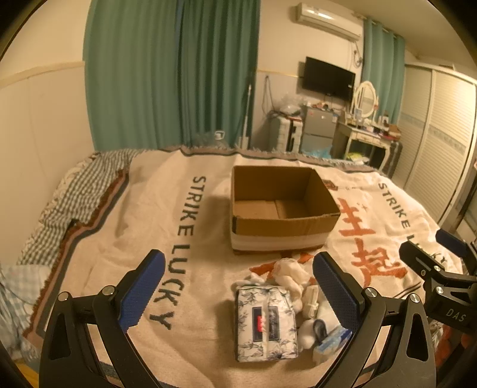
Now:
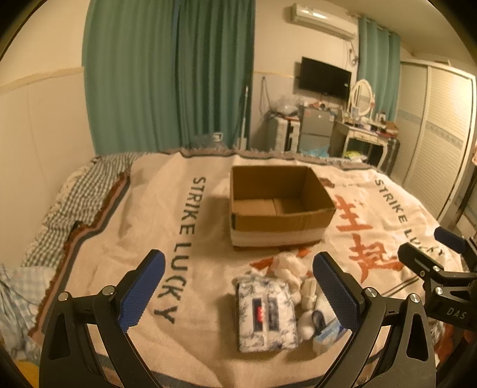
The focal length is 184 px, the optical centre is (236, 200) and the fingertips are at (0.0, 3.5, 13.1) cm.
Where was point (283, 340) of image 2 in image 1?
[283, 350]
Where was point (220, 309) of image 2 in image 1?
[218, 316]
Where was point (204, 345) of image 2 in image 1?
[201, 352]
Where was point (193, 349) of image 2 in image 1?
[190, 357]
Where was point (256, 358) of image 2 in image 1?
[254, 367]
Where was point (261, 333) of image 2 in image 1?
[260, 343]
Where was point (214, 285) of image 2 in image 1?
[212, 289]
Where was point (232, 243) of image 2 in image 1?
[232, 247]
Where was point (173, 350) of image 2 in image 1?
[169, 356]
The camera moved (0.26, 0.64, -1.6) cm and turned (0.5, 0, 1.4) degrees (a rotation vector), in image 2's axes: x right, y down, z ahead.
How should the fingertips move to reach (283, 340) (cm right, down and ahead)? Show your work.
Same point in image 1: (283, 350)
Lens distortion: too large to triangulate
Depth by eye ≈ 18.8 cm
Right of the camera ≈ 6.4 cm
Down from the camera ≈ 18.9 cm
Offset = (right, down, depth) - fingertips = (6.4, 18.9, 18.8) - (0.0, 3.5, 13.1) = (6.4, 15.4, 5.7) cm
Would closing now pinch that exact spot? no
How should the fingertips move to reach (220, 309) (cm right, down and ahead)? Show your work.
Same point in image 1: (218, 316)
Lens distortion: too large to triangulate
Depth by eye ≈ 26.8 cm
Right of the camera ≈ -2.7 cm
Down from the camera ≈ 18.3 cm
Offset = (right, down, depth) - fingertips = (-2.7, 18.3, 26.8) - (0.0, 3.5, 13.1) = (-2.7, 14.8, 13.7) cm
Would closing now pinch that exact spot? no
